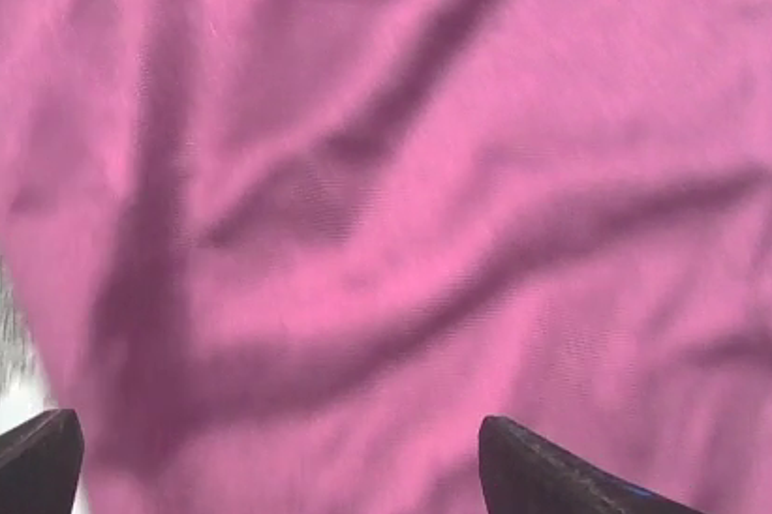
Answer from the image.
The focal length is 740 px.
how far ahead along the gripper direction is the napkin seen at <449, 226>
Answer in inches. 3.4 inches
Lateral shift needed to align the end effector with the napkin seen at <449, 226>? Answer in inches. right 2.0 inches
